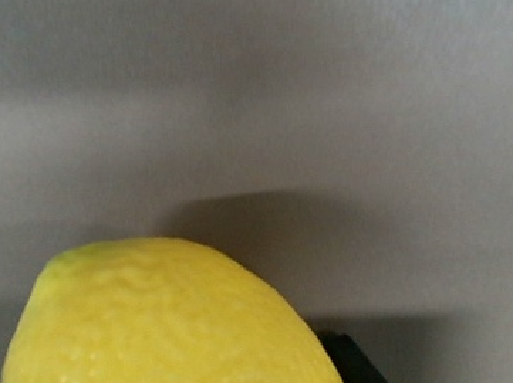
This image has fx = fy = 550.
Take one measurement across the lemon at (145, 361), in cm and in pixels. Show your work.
True size ≈ 6.5 cm
Edge pixels: (6, 361), (328, 361)
Apparent size = 328 − 6 = 322 px
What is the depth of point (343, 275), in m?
0.14
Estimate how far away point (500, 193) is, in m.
0.13
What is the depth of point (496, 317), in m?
0.14
